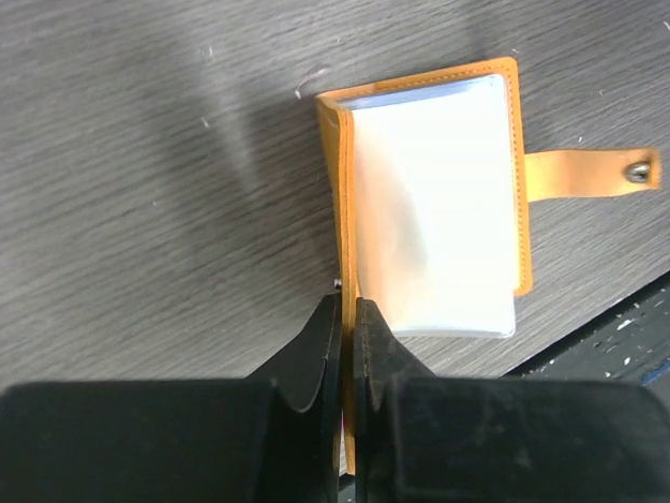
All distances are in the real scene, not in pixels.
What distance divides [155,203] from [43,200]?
1.32 inches

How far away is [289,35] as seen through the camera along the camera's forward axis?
0.163 m

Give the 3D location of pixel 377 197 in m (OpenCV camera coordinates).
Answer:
(0.016, -0.019, 0.167)

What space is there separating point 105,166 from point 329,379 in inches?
4.49

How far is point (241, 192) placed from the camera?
172 millimetres

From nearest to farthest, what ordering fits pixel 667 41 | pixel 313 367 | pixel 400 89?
pixel 313 367 → pixel 400 89 → pixel 667 41

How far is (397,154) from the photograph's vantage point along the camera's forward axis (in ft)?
0.541

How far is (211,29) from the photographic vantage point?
154mm

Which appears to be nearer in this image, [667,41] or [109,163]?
[109,163]

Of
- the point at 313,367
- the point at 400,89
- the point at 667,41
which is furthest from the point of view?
the point at 667,41

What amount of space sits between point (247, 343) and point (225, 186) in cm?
6.4

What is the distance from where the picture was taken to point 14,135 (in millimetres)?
144

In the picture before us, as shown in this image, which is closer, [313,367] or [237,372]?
[313,367]

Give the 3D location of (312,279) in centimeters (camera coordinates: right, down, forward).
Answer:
(-0.9, 1.1, 19.2)

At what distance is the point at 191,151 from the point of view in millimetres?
162

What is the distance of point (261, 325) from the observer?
0.190m

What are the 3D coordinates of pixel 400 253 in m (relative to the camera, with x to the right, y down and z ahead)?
(0.025, 0.001, 0.174)

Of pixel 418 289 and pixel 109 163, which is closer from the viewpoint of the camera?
pixel 109 163

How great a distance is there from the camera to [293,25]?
16.3 centimetres

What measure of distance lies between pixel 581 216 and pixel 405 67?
12.8 cm

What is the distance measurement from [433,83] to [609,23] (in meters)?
0.103

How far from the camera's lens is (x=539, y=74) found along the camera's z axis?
0.204m

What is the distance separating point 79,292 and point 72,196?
0.033m
